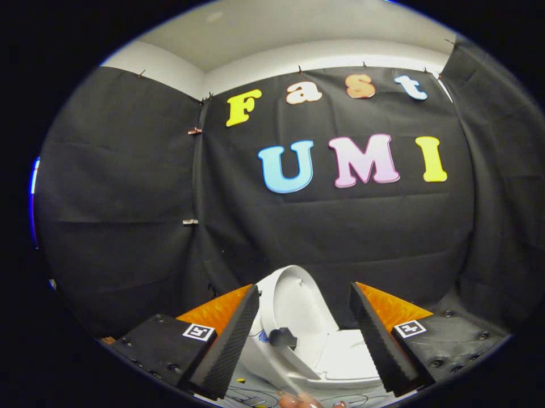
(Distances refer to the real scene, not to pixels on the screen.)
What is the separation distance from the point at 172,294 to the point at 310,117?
155.8 cm

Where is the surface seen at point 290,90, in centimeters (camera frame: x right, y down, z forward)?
(9.4, -100.8, 118.0)

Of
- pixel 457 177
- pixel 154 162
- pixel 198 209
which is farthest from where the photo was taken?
pixel 198 209

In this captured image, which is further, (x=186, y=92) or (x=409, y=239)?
(x=186, y=92)

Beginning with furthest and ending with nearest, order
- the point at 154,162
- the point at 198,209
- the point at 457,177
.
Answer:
1. the point at 198,209
2. the point at 154,162
3. the point at 457,177

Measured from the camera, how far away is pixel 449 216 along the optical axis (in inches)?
26.32

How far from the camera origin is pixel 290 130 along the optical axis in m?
1.100

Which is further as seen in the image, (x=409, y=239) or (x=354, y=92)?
(x=354, y=92)

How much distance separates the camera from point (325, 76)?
43.16 inches

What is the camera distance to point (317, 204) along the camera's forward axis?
0.958 m

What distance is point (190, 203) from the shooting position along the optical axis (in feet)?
3.913

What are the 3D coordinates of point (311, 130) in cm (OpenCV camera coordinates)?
(22.4, -52.6, 104.5)

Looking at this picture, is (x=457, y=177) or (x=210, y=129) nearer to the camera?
(x=457, y=177)

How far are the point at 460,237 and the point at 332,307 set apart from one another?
0.907 m

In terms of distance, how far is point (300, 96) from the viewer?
1.140m

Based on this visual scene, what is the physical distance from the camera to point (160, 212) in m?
0.991

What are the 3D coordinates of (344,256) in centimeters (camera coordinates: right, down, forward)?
(36.7, 31.5, 88.1)

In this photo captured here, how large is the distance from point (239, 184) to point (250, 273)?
64.6 cm

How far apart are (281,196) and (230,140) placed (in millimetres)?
640

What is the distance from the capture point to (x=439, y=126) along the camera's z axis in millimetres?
718

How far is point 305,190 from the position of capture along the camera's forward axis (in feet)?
3.261

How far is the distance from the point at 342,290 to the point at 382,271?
0.828 ft

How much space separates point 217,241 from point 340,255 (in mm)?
779
